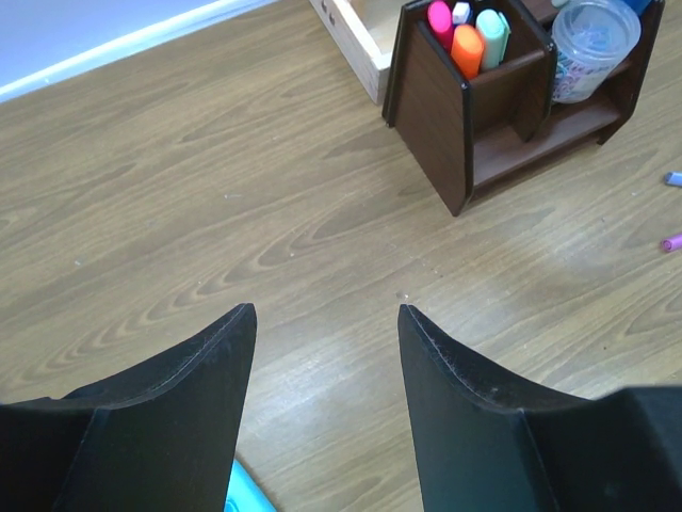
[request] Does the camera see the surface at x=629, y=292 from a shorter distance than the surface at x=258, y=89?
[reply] Yes
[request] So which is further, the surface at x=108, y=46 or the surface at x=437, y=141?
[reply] The surface at x=108, y=46
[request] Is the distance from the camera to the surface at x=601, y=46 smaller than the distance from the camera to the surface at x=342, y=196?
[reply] Yes
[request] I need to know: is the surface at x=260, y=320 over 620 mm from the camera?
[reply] No
